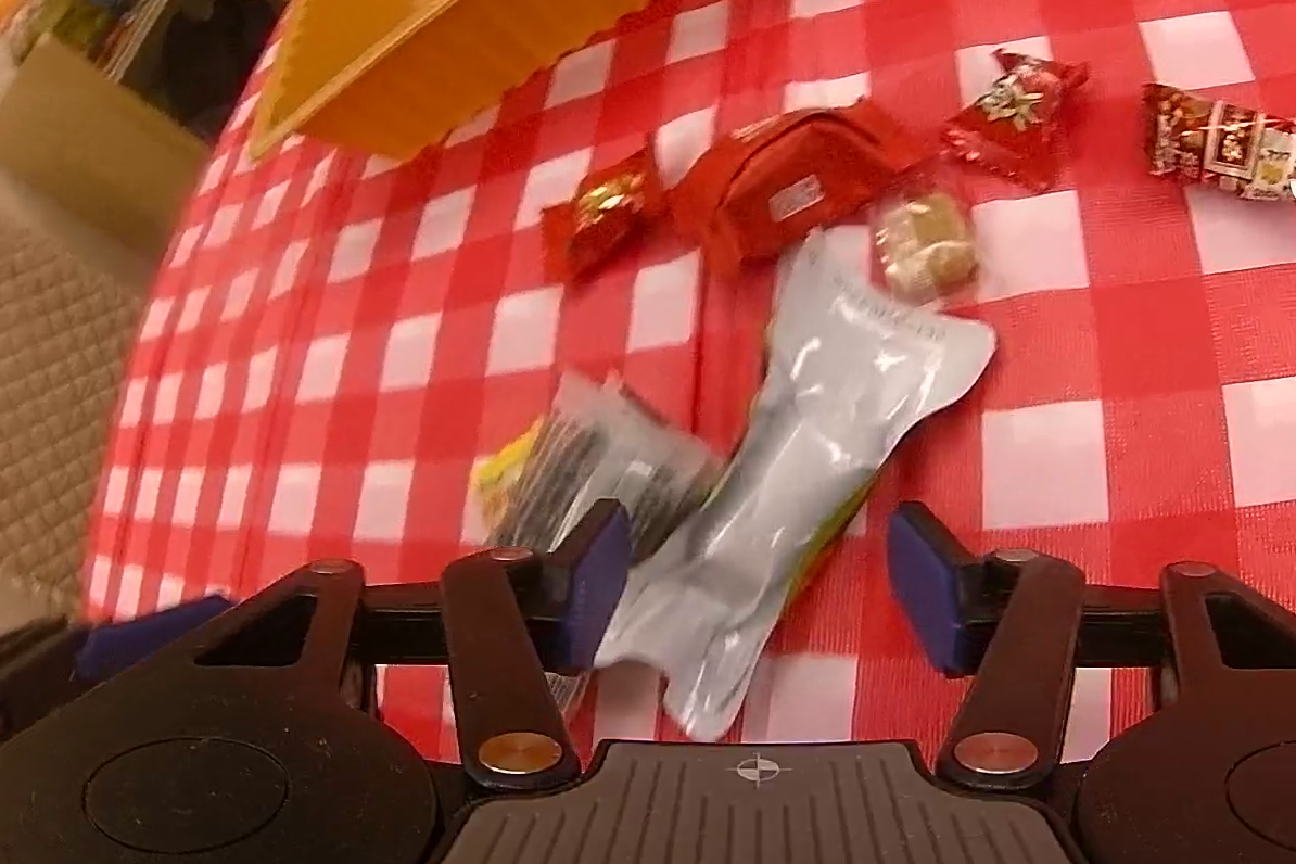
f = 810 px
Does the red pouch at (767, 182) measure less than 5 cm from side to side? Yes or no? Yes.
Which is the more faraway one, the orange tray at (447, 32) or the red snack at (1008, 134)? orange tray
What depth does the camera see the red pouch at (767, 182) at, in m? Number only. 0.204
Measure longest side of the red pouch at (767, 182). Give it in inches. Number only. 2.5
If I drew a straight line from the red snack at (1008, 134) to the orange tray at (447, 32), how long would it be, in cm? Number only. 20.1
